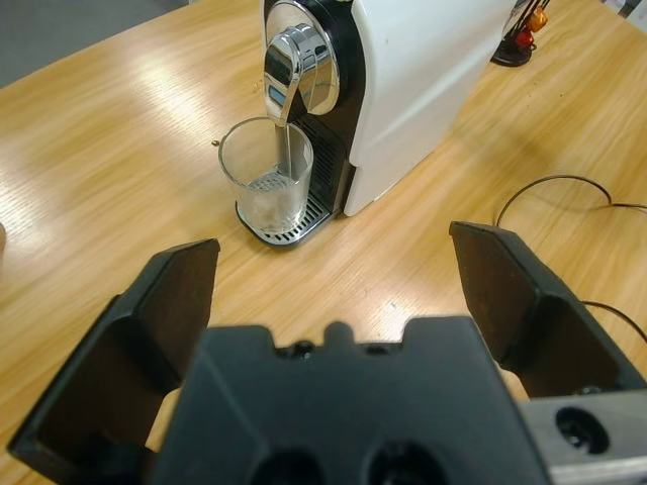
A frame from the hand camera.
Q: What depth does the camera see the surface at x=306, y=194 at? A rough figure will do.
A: 11 inches
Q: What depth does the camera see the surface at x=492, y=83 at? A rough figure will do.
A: 18 inches
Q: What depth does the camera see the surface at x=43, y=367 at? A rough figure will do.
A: 10 inches
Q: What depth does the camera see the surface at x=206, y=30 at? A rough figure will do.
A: 17 inches
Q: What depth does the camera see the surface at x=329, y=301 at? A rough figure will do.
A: 12 inches
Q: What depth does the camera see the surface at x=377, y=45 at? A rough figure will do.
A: 6 inches
